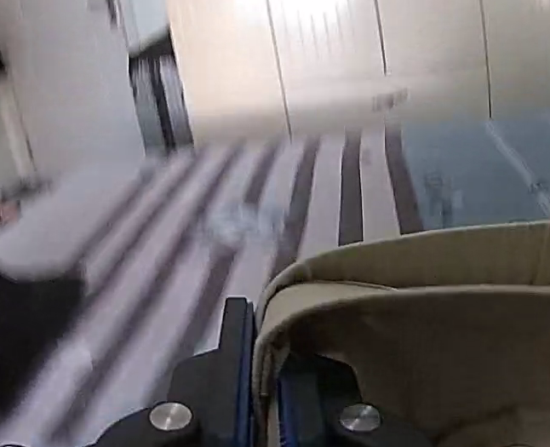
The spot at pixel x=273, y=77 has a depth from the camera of 1.84 metres.
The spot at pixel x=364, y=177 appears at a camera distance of 1.11 metres.
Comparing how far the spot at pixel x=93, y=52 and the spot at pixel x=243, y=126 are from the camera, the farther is the spot at pixel x=93, y=52.
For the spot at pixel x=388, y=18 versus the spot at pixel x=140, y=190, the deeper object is the spot at pixel x=388, y=18.
